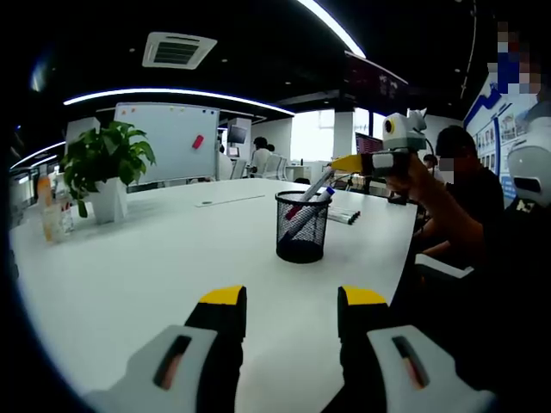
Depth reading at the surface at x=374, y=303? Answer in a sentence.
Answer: It's roughly 90 millimetres from the lens.
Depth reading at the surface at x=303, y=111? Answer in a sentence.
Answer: It's roughly 5300 millimetres from the lens.
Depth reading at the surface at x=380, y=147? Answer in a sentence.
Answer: It's roughly 1086 millimetres from the lens.
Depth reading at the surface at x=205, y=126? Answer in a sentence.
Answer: It's roughly 1254 millimetres from the lens.
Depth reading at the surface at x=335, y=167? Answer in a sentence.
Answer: It's roughly 260 millimetres from the lens.
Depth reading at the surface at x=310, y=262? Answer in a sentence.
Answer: It's roughly 278 millimetres from the lens.
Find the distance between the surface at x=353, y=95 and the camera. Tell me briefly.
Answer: Close to 858 millimetres.
